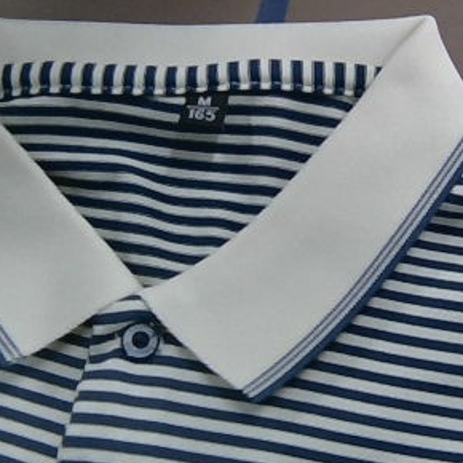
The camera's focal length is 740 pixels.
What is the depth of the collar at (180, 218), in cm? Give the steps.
Real span: about 10.2 cm
Edges: (180, 25), (181, 340)
Apparent span = sqrt((181 - 180)^2 + (340 - 25)^2) = 315 px
Depth = focal length * real span / apparent span = 740 * 10.2 / 315 = 24.0 cm
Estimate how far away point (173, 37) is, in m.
0.239
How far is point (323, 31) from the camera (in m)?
0.239
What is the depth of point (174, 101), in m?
0.231
